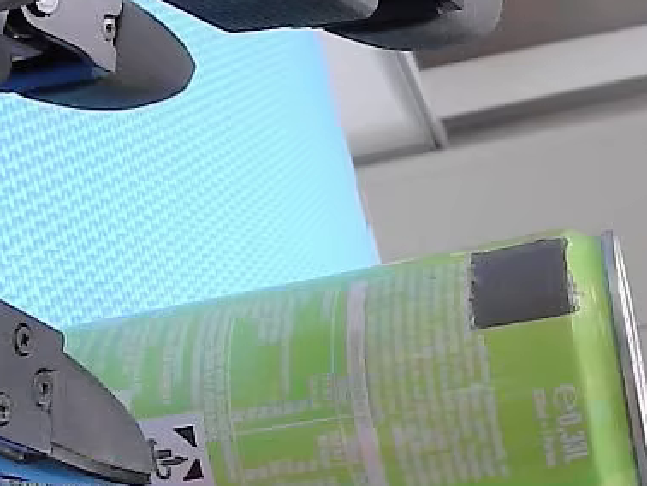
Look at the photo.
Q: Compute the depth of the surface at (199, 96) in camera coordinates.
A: I'd estimate 42.8 cm.
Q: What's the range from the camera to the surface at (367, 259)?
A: It's 61.7 cm away.
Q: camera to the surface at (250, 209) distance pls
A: Somewhere near 45.6 cm.
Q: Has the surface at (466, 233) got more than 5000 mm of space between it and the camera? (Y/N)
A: N
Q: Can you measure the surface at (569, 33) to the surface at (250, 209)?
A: They're about 217.8 cm apart.
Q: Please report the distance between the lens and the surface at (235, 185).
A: I'd estimate 44.5 cm.
